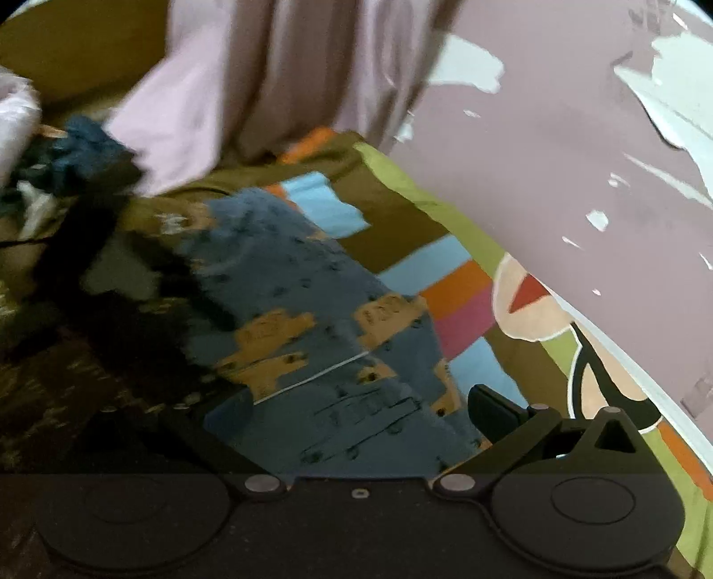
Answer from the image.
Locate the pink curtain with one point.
<250, 80>
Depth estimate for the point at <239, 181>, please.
That's 41.5 centimetres.
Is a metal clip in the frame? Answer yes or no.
No
